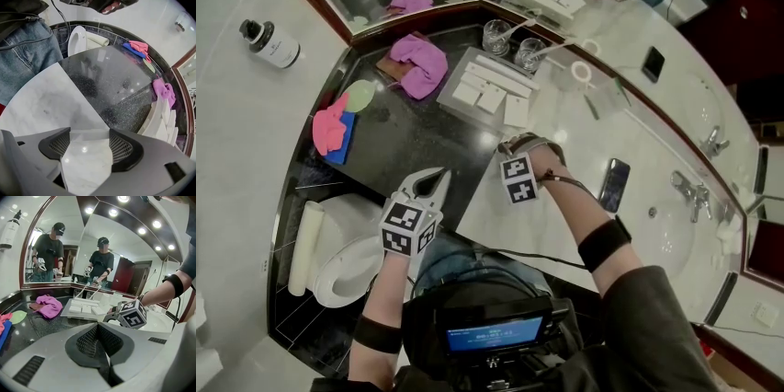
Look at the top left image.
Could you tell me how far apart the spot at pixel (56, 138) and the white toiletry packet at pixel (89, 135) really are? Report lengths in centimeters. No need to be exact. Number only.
6

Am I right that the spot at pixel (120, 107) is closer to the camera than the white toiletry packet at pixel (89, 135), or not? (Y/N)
N.

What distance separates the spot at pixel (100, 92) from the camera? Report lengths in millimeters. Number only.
146

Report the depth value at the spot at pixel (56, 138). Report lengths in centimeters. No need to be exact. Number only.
5

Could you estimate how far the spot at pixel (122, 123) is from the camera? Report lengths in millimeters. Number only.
131

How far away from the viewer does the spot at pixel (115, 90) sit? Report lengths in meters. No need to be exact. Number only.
0.16

